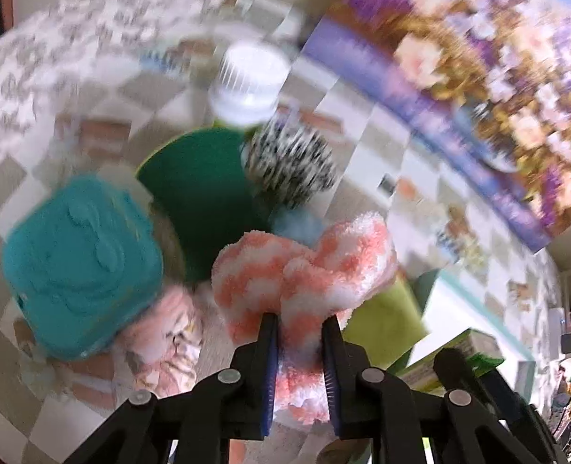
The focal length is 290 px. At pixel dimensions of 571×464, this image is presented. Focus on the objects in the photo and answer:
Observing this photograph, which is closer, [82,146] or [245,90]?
[245,90]

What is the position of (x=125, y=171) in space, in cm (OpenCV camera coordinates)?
(-14.0, -5.4, 22.1)

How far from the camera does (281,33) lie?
386mm

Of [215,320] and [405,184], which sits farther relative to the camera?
[405,184]

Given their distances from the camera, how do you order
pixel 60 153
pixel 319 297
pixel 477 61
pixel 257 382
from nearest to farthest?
pixel 257 382
pixel 319 297
pixel 60 153
pixel 477 61

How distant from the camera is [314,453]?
185mm

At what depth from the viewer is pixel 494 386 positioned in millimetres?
125

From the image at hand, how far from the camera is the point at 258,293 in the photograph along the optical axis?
0.109 meters

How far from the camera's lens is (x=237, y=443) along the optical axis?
0.562 ft

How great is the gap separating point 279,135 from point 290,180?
33 millimetres

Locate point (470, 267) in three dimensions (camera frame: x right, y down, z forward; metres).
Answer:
(0.250, 0.046, 0.331)

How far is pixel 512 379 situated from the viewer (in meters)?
0.292

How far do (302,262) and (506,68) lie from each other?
0.431 m

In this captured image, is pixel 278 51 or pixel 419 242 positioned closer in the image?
pixel 419 242

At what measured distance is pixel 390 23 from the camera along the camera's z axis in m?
0.303

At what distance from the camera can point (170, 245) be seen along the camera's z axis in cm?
21.4

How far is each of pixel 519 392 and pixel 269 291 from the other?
0.456 m

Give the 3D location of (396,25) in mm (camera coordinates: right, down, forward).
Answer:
(149, -289, 302)

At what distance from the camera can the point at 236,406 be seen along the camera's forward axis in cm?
6.7

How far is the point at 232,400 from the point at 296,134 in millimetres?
173

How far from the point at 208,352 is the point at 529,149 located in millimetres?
523

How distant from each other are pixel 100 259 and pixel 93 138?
0.578 ft

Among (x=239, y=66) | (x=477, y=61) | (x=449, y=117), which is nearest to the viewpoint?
(x=239, y=66)
